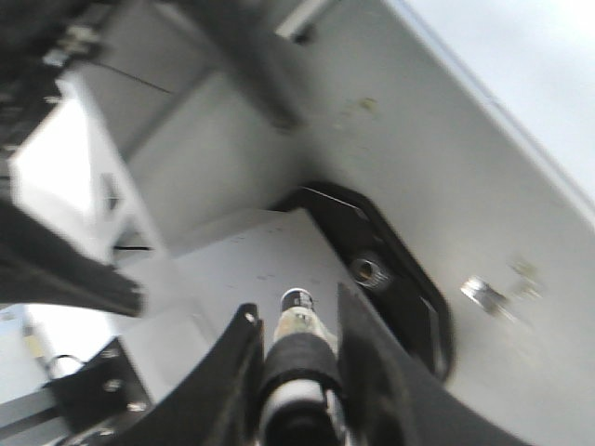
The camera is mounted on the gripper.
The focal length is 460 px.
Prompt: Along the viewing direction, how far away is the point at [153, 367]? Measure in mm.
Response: Approximately 414 millimeters.

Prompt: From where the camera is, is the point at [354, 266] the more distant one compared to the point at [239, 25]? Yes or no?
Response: Yes.

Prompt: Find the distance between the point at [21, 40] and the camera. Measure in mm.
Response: Approximately 191 millimeters.

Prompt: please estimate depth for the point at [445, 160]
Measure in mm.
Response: Approximately 989 millimeters.

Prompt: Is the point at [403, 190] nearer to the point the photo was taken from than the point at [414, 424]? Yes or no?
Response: No.

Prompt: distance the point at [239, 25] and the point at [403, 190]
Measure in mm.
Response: Approximately 910 millimeters.

